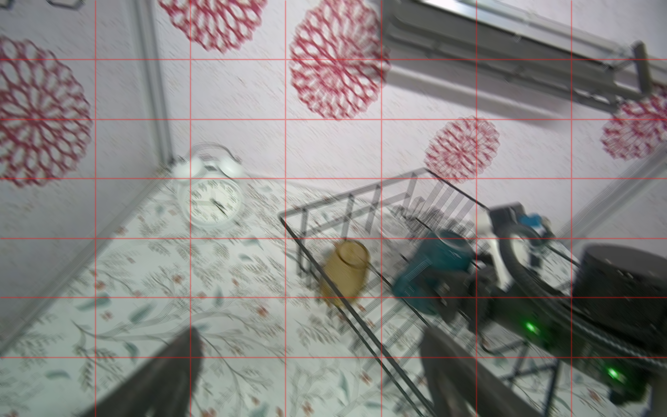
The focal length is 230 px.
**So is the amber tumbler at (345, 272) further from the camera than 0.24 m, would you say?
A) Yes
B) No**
A)

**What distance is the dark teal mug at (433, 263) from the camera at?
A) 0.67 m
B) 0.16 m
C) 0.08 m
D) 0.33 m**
D)

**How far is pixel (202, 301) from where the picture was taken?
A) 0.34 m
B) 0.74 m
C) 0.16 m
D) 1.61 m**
A)

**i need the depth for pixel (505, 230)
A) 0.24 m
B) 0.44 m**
A)

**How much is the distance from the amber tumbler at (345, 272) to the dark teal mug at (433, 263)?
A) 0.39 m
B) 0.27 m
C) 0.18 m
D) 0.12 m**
D)

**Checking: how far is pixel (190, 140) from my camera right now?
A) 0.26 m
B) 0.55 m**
B)

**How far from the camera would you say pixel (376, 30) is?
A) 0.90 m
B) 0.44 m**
B)

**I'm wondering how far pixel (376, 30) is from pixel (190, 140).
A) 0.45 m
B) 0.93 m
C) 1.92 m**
A)

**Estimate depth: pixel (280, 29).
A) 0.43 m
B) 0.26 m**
A)

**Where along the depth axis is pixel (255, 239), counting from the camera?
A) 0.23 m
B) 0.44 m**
B)

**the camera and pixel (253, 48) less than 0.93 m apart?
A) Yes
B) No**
A)

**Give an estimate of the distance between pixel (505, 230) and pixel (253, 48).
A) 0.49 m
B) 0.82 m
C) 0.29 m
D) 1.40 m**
A)

